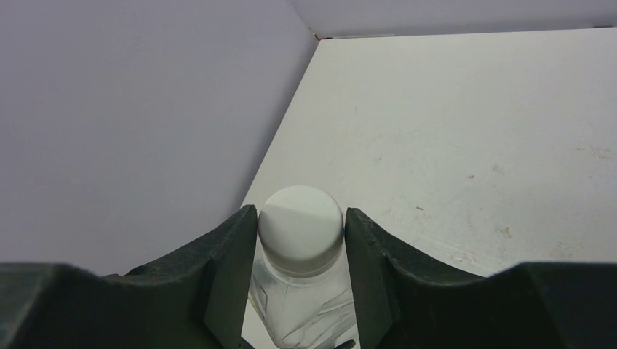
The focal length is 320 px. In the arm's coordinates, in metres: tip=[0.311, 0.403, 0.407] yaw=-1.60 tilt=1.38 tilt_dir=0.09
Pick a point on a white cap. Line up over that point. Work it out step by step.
White cap: pixel (300, 216)
Spot straight below the gripper: (299, 212)
Offset right in the picture: about 0.001 m
Offset up in the picture: about -0.002 m
Picture right, in the arm's axes = (cos(yaw), sin(yaw)) = (cos(-1.60), sin(-1.60)) = (-0.029, -1.000)
Picture up, in the arm's axes = (-sin(yaw), cos(yaw)) = (1.000, -0.029)
Move = offset right * picture right + offset up * picture up = 0.001 * (-0.029, -1.000) + (-0.002) * (1.000, -0.029) = (-0.002, -0.001) m
Goal = tip + move = (0.311, 0.403) + (-0.002, -0.001) = (0.309, 0.402) m
Distance to move = sqrt((-0.002)^2 + (-0.001)^2) = 0.002 m
Lined up already (within 0.02 m)? 0.002 < 0.02, so yes
